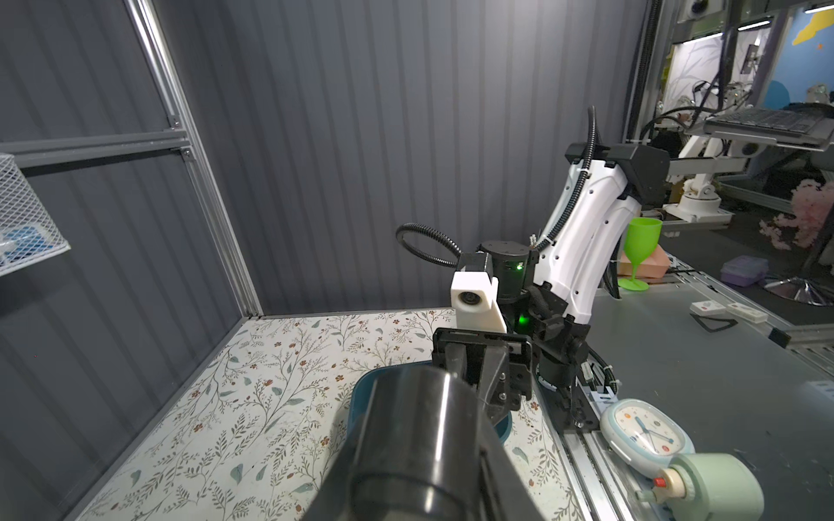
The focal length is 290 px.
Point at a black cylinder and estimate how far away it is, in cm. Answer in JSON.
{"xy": [415, 467], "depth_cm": 5.6}
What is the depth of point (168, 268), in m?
0.635
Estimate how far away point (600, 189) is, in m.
0.383
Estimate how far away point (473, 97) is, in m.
0.641
